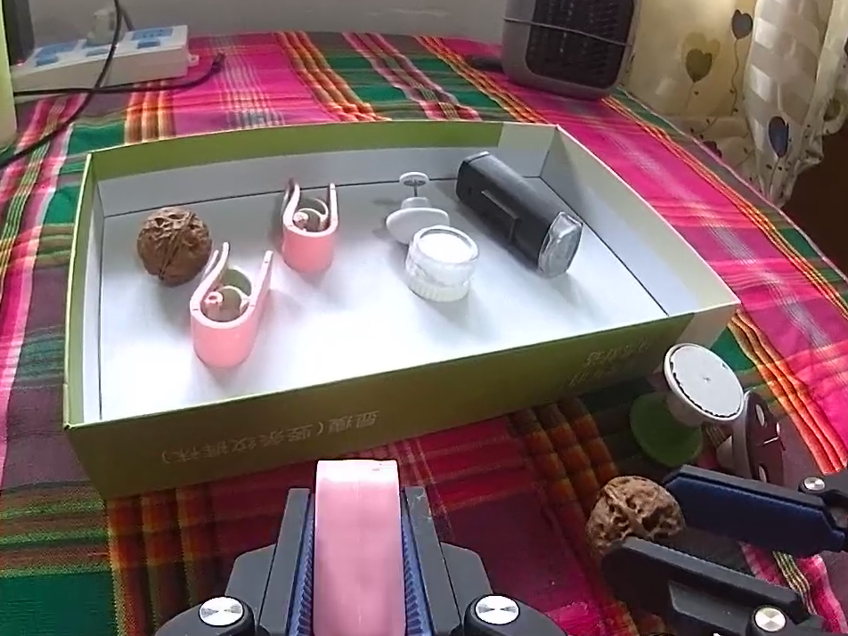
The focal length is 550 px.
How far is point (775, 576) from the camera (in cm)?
14.1
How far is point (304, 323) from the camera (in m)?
0.20
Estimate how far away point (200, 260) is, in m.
0.19
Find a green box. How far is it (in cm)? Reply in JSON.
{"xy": [282, 404], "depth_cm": 13.3}
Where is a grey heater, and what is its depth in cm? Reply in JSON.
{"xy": [569, 19], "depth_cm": 36.4}
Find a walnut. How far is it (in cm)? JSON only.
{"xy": [174, 240], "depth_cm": 18.5}
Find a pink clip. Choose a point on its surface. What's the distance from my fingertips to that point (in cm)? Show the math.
Where the fingertips would meet: pixel (353, 508), depth ≈ 13.1 cm
Pink clip: pixel (228, 304), depth ≈ 18.6 cm
Ahead = object depth - fingertip depth = 18.6 - 13.1 = 5.5 cm
Right of the fingertips ≈ -4.3 cm
Down from the fingertips ≈ -5.6 cm
Total distance = sqrt(ahead^2 + right^2 + down^2) = sqrt(5.5^2 + (-4.3)^2 + (-5.6)^2) = 8.9 cm
